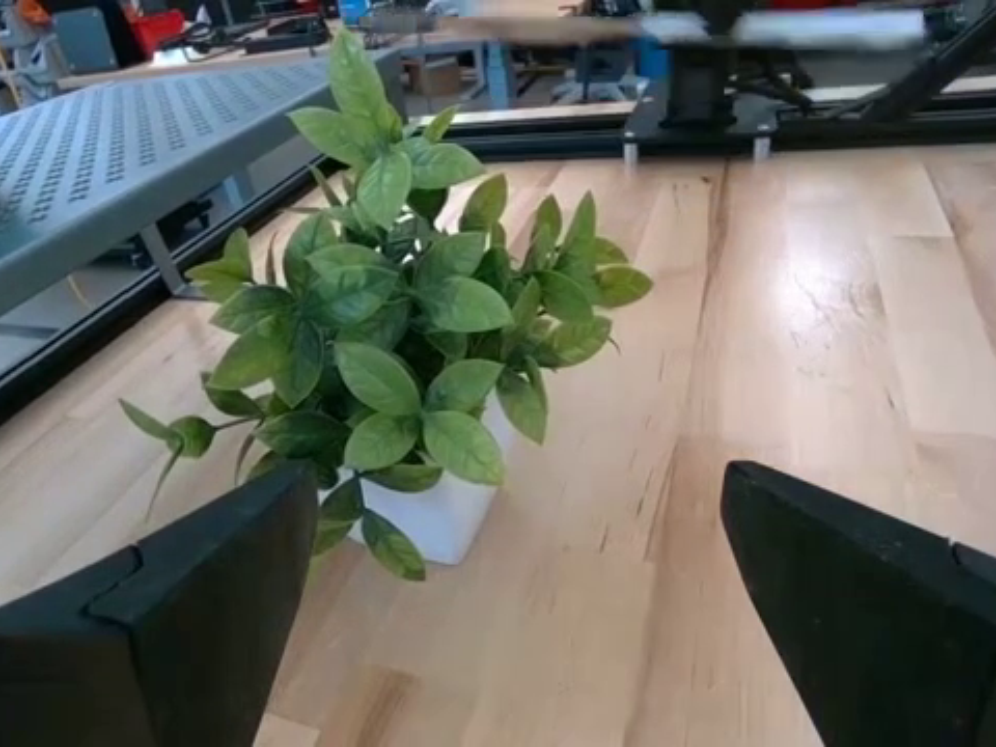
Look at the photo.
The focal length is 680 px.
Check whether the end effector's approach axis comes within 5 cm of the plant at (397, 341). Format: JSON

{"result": true}

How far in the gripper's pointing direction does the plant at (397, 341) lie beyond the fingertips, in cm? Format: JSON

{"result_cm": 8}

